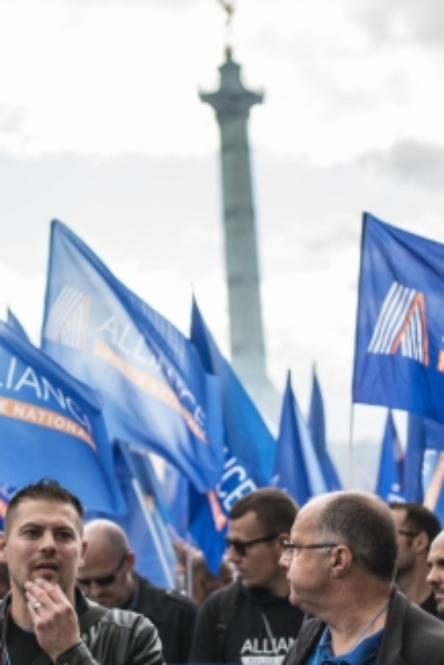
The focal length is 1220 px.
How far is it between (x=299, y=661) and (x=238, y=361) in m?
55.4

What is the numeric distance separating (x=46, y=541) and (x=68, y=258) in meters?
5.67

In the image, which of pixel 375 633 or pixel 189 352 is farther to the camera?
pixel 189 352

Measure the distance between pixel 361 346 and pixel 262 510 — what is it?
1859 mm

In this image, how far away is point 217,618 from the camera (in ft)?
19.0

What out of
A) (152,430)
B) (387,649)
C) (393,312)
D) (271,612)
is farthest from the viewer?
(152,430)

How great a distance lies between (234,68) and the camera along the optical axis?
60.1m

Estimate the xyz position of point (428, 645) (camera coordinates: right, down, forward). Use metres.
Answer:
(0.53, 0.80, 3.09)

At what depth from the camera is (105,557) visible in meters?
6.33

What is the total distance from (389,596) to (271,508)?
248 cm

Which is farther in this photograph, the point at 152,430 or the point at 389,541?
the point at 152,430

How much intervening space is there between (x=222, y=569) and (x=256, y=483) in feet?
2.67

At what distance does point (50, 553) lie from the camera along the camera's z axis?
135 inches

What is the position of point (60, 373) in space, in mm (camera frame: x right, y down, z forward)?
(-988, 249, 7451)

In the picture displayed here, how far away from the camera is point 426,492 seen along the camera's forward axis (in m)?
12.9

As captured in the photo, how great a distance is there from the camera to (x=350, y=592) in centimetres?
332

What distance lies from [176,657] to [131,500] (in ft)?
12.9

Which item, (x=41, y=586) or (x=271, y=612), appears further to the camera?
(x=271, y=612)

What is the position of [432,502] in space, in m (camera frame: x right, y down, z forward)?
(2.18, 1.76, 12.67)

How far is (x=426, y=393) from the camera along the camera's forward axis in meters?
7.45

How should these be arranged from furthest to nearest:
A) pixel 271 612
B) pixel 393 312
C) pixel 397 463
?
pixel 397 463 > pixel 393 312 > pixel 271 612

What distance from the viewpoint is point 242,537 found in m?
5.77

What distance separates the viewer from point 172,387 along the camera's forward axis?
9015 mm
